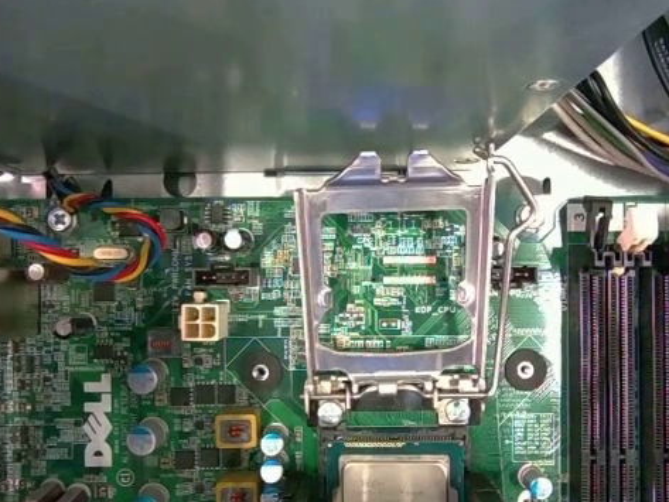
At what distance from the camera does the spot at [453, 218] appear? A rough figure will do.
=> 16 centimeters
Camera-to-green motherboard at [262, 331] range? A rough figure will do. Write 'not visible' for anything that's not in the picture.
=> 16 centimeters
Locate the metal load plate and estimate the distance from the camera (cm). Write 'not visible' for anything that's not in the picture.
=> [310, 280], 14 centimeters
